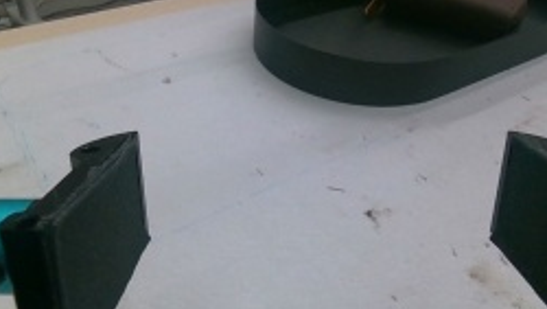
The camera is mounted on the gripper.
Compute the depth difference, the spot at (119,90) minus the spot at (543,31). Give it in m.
-0.047 metres, approximately.
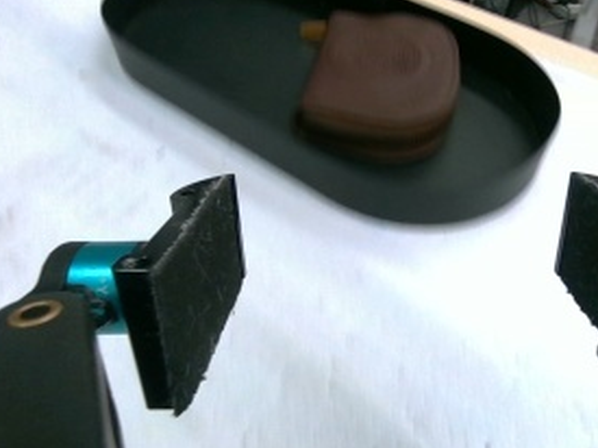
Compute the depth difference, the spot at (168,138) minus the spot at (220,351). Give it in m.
0.082 metres, approximately.
